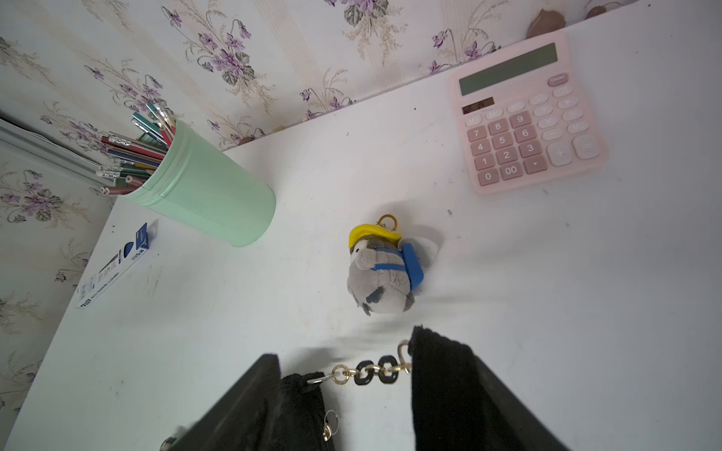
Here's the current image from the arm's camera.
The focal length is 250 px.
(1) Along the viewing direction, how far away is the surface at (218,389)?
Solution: Relative to the camera, the surface at (218,389) sits at a depth of 31.2cm.
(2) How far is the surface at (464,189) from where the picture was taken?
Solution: The surface at (464,189) sits 28.1cm from the camera.
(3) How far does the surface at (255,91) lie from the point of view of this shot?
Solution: In camera coordinates, the surface at (255,91) has a depth of 44.3cm.
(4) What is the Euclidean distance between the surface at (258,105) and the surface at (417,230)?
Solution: The distance from the surface at (258,105) to the surface at (417,230) is 37.4cm.
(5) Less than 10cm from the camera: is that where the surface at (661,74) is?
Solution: no
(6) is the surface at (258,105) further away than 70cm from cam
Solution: no
